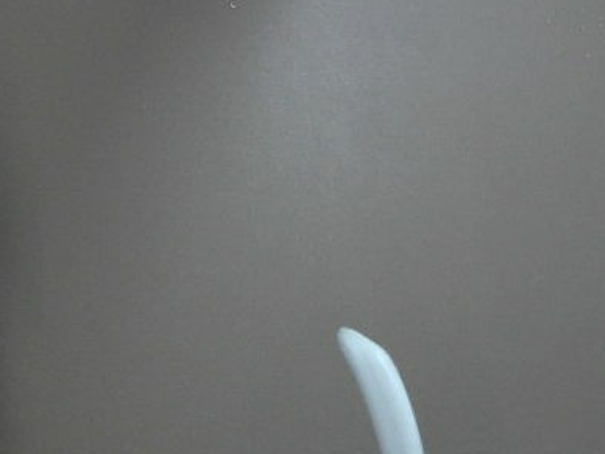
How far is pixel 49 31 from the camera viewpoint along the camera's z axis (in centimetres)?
36.1

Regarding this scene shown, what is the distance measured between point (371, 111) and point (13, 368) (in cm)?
21.7

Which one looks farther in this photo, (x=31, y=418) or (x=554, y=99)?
(x=554, y=99)

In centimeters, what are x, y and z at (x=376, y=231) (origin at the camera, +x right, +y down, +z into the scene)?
(3.9, 0.2, 38.2)

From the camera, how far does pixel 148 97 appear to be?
366 mm

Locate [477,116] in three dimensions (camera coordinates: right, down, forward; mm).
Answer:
(104, -66, 421)

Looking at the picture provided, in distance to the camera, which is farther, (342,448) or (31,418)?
(342,448)

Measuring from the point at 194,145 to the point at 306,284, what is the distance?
0.09m

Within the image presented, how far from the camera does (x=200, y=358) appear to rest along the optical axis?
1.115ft

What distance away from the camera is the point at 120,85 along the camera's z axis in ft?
1.19

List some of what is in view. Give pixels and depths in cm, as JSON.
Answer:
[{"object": "spoon", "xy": [393, 451], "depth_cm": 15.9}]

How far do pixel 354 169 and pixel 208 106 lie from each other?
0.273ft

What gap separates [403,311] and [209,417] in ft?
0.36

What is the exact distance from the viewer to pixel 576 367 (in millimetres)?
395

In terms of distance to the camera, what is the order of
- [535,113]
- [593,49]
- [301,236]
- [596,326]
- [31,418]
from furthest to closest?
[593,49]
[535,113]
[596,326]
[301,236]
[31,418]

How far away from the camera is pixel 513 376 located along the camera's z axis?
38.3 centimetres

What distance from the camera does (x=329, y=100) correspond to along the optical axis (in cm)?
39.5

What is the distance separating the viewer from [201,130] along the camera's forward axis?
36.9 centimetres
